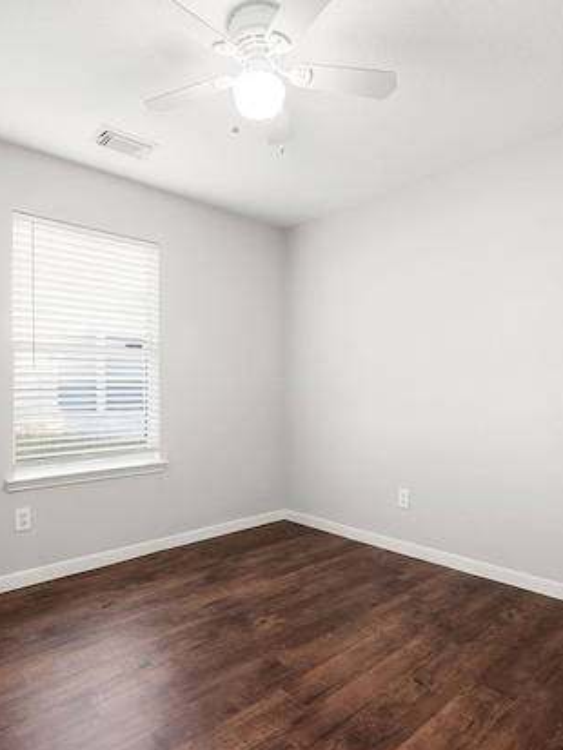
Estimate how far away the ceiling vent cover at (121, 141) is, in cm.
274.6
